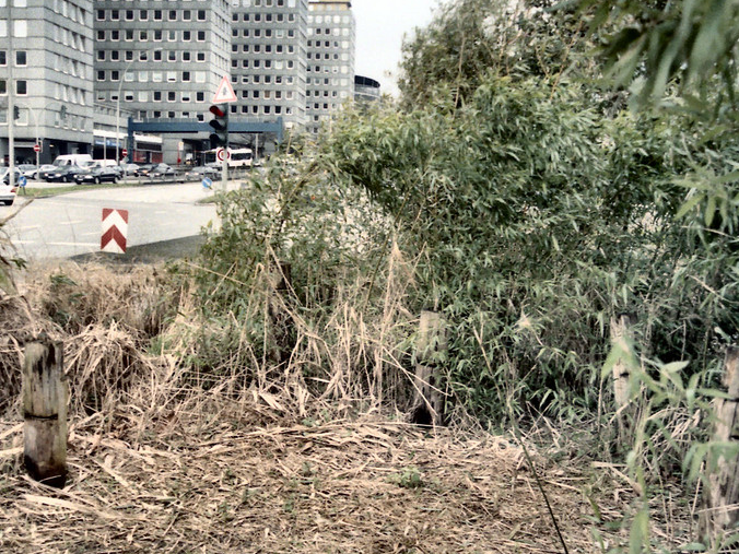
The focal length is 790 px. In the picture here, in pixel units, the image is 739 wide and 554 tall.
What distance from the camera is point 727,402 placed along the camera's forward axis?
9.08ft

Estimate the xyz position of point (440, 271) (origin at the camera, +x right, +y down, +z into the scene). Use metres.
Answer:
(0.40, -0.03, 4.57)

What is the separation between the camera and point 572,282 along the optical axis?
4.23 meters

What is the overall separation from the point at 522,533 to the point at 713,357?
162 cm

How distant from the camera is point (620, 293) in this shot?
3.93 metres

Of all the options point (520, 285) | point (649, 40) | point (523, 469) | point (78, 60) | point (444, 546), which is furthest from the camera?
point (78, 60)

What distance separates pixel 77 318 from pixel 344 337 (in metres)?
2.00

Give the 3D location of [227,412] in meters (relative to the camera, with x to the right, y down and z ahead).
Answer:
(-0.72, 0.69, 4.00)

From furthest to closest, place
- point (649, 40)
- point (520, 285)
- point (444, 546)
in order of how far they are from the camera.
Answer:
point (520, 285) → point (444, 546) → point (649, 40)

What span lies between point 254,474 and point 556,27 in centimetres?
475

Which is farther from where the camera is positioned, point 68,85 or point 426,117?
point 68,85

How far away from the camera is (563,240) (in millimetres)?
4388

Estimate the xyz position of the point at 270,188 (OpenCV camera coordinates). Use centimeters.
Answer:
(-60, -53, 476)

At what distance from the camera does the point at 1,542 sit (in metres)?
2.76

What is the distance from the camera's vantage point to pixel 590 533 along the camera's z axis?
301 centimetres

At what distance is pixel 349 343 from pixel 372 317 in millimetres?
314

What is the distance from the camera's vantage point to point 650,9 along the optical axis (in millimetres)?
1252

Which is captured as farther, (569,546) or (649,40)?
(569,546)

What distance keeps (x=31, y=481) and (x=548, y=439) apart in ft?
7.95

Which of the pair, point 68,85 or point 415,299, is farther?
point 68,85

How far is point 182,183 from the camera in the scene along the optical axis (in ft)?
152

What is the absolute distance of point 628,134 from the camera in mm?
4271

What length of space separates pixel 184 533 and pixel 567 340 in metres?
2.25
